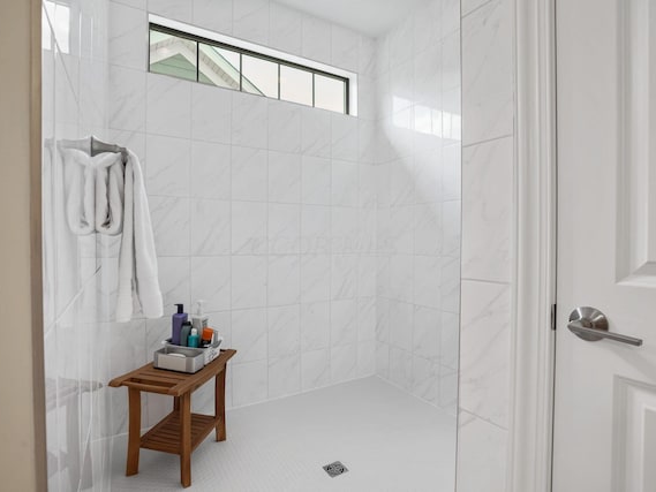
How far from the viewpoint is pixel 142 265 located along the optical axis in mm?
1253

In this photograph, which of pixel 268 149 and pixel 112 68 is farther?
pixel 268 149

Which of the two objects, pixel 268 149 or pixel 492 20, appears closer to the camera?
pixel 492 20

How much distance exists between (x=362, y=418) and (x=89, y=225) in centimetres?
198

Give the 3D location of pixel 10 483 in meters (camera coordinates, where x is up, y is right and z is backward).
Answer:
(-0.22, -0.29, -0.32)

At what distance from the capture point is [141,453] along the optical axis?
6.01 ft

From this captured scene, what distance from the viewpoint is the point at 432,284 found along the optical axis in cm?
248

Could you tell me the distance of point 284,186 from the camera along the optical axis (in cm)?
253

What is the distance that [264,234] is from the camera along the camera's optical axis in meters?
2.47

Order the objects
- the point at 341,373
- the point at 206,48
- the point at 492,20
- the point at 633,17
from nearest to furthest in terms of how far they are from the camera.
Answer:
the point at 633,17, the point at 492,20, the point at 206,48, the point at 341,373

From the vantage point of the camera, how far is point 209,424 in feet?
6.05

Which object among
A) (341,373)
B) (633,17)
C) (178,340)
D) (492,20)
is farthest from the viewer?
(341,373)

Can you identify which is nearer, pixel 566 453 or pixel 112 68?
pixel 566 453

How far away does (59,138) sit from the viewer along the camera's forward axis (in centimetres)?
55

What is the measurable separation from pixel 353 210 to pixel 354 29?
1.45m

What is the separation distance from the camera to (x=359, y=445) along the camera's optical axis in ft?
6.38

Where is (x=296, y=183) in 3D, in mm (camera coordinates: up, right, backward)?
(461, -232, -2583)

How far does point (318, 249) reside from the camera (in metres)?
2.69

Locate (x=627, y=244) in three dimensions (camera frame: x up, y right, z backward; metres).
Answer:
(0.00, 0.67, -0.79)

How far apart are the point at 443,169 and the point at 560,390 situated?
175 centimetres

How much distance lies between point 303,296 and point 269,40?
186cm

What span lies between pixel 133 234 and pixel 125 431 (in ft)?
4.64

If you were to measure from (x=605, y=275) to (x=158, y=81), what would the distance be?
2.37 metres
